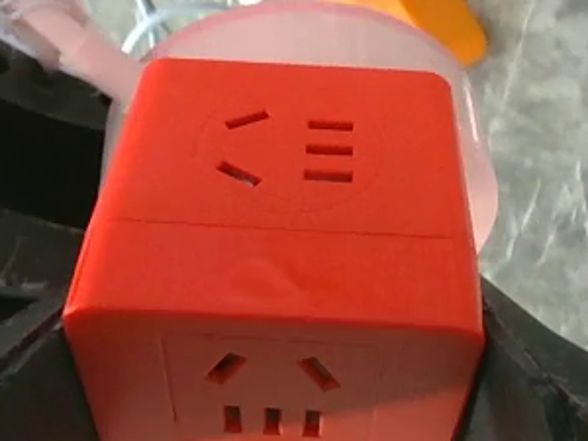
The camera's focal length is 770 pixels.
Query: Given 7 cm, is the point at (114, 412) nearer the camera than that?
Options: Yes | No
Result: No
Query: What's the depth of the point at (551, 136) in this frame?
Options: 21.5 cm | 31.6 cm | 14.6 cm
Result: 31.6 cm
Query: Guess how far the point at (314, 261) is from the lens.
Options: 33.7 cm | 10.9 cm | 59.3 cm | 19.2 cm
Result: 10.9 cm
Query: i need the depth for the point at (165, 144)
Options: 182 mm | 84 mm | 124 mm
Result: 124 mm
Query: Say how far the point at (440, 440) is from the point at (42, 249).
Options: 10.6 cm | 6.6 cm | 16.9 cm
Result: 10.6 cm
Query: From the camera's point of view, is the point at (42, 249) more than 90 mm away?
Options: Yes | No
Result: Yes
